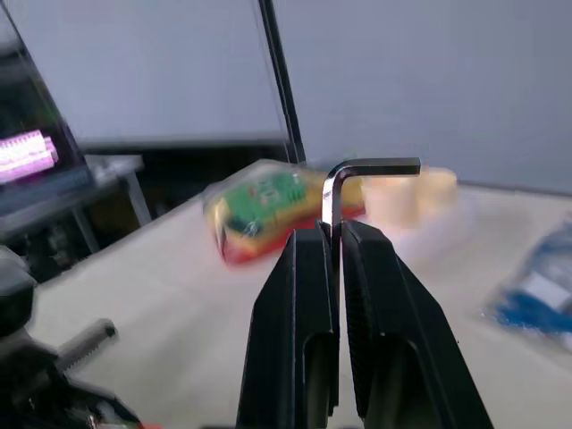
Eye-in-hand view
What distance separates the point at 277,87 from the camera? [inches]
36.9 inches

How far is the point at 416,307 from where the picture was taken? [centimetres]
6.5 centimetres

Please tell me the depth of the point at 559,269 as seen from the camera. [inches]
12.1 inches

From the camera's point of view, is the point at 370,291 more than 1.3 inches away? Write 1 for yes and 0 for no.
1

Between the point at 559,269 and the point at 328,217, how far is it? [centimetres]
31.6 centimetres

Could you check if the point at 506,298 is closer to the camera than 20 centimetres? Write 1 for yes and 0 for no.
0

